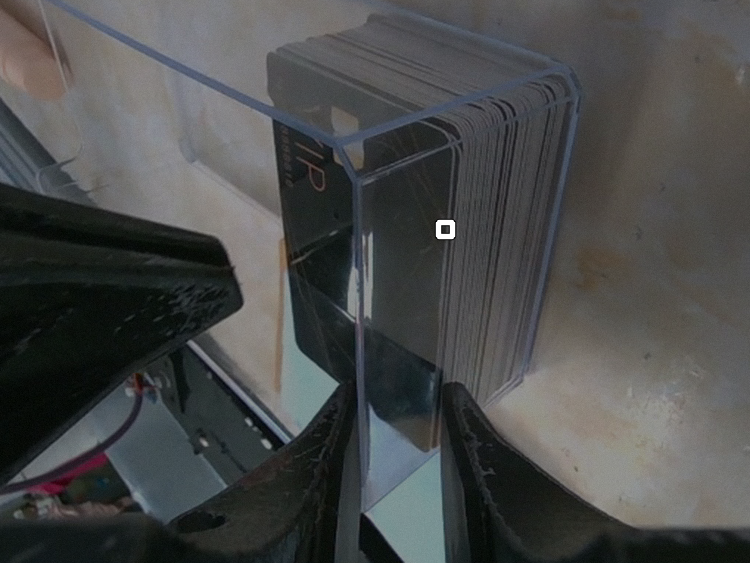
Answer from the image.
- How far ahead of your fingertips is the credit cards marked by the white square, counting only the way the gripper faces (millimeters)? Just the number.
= 8
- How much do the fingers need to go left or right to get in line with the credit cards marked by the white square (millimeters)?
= right: 8
